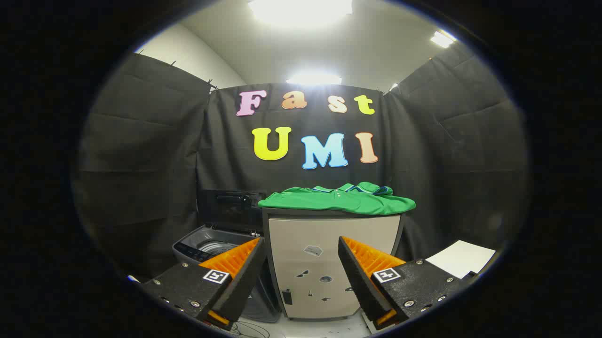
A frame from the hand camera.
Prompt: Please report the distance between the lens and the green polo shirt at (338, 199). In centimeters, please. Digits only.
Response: 43.6

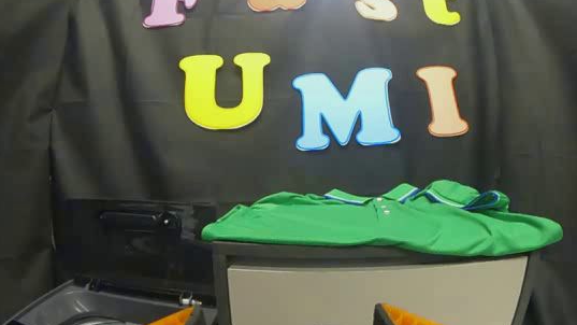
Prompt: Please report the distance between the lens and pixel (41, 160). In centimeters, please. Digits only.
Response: 100.1

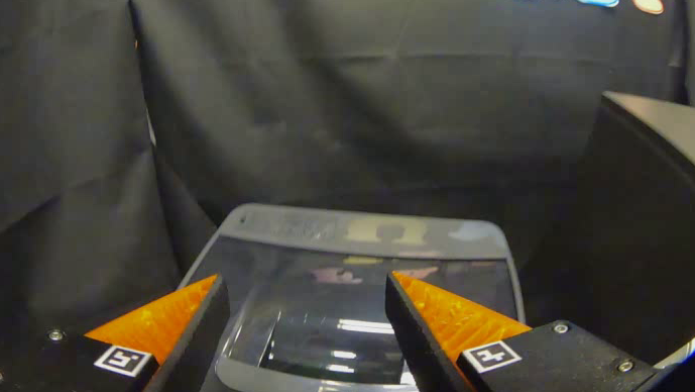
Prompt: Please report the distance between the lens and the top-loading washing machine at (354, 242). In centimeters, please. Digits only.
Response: 39.7

